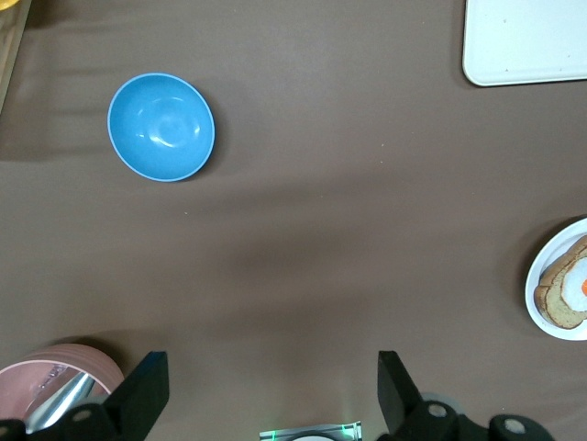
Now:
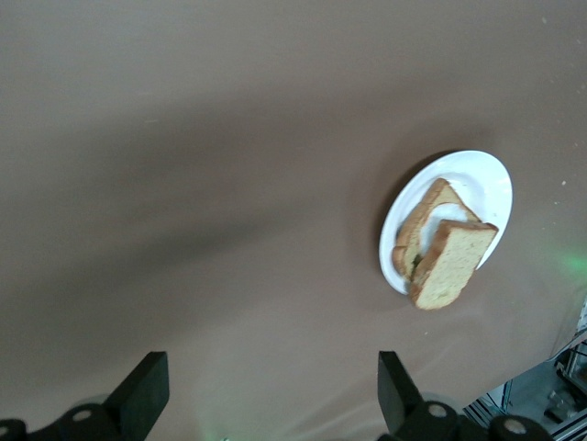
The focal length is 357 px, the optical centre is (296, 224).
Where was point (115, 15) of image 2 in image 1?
[374, 101]
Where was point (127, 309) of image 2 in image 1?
[326, 288]
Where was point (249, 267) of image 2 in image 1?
[415, 278]
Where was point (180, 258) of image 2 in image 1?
[370, 259]
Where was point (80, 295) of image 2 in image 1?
[302, 271]
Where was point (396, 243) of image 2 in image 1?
[540, 283]
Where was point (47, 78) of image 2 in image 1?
[328, 133]
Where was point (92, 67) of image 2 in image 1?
[353, 129]
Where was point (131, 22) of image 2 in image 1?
[381, 105]
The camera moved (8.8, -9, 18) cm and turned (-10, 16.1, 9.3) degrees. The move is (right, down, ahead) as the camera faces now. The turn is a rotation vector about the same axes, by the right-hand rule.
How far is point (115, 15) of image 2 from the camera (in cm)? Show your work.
Match in image 1: (374, 101)
Lens distortion: small
With the camera's turn undone = (374, 101) rotated by (10, -16.1, -9.3) degrees = (247, 25)
Parallax in x = 247 - 115 = 132 px
Pixels from centre = 247 - 296 = -49 px
Depth = (focal length · move right - pixels from centre · move ahead) / parallax = (357 · 8.8 - (-49) · 18) / 132 = (3141.6 - (-882)) / 132 = 4023.6 / 132 = 30.5 cm
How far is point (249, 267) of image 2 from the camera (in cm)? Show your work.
Match in image 1: (415, 278)
Lens distortion: small
With the camera's turn undone = (415, 278) rotated by (10, -16.1, -9.3) degrees = (312, 203)
Parallax in y = 203 - 267 = -64 px
Pixels from centre = 203 - 224 = -21 px
Depth = (focal length · move down - pixels from centre · move ahead) / parallax = (357 · (-9) - (-21) · 18) / (-64) = (-3213 - (-378)) / (-64) = -2835 / (-64) = 44.3 cm
